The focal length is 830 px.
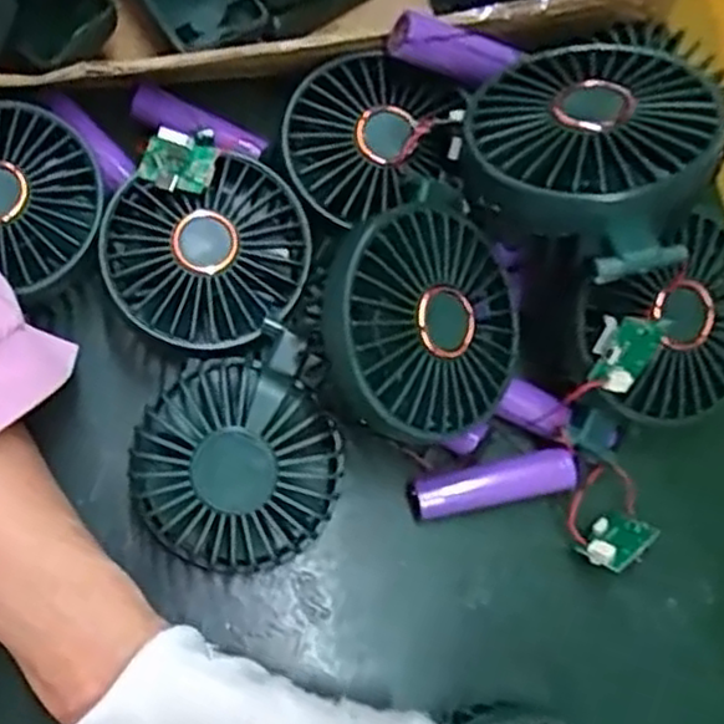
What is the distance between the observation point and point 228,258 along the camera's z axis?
0.342 meters

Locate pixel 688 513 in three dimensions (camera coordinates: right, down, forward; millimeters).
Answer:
(140, 69, 382)

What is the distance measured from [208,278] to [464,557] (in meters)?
0.164

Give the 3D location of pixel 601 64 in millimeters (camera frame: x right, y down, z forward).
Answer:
(86, -109, 342)

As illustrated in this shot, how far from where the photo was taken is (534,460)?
359 millimetres

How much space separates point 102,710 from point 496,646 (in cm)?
17.3

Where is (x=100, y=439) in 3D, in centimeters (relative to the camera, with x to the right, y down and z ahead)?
(-12.3, 3.8, 37.1)

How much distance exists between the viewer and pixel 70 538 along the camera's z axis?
30.0 centimetres

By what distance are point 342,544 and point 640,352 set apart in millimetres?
141

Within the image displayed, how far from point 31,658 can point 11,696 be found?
0.043 meters

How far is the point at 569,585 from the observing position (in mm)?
372

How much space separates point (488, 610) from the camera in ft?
1.194

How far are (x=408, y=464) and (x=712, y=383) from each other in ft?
0.411

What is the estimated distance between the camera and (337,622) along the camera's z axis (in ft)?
1.150

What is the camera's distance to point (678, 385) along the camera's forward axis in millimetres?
365

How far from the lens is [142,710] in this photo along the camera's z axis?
0.273 meters

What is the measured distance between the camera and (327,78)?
374mm

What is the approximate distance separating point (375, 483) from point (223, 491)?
8.1 cm
